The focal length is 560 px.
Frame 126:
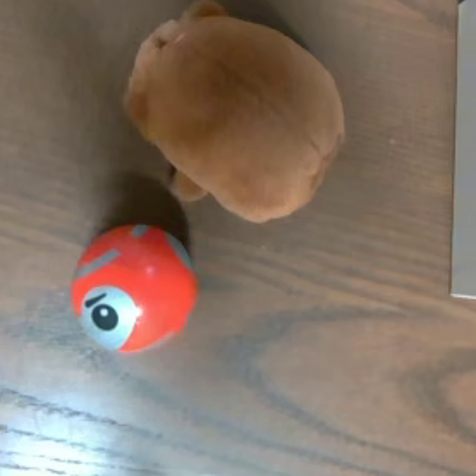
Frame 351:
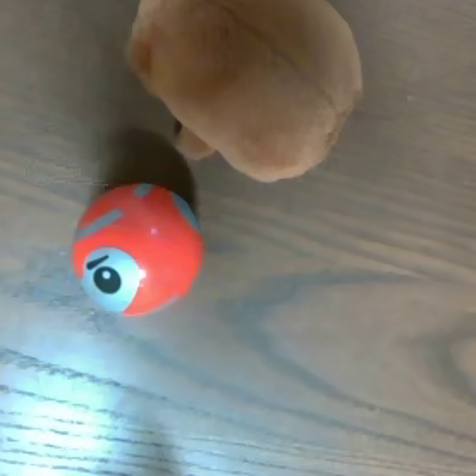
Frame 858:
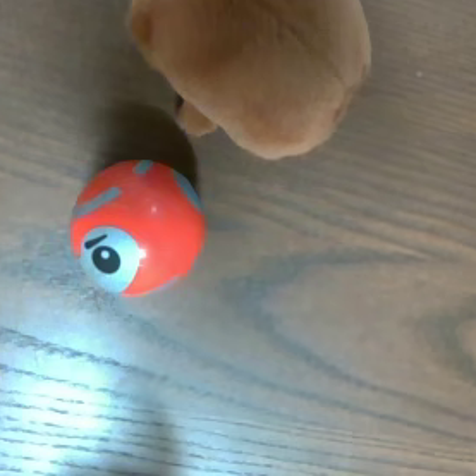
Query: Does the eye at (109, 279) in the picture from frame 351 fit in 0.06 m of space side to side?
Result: Yes
